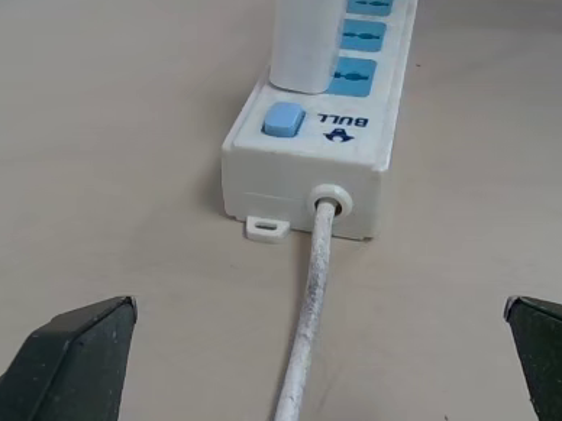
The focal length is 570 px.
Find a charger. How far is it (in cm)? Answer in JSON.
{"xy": [310, 10], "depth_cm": 19.0}
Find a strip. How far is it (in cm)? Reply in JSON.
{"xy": [310, 164], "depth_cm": 18.4}
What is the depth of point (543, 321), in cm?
9.0
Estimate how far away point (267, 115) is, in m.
0.194
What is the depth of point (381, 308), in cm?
18.1
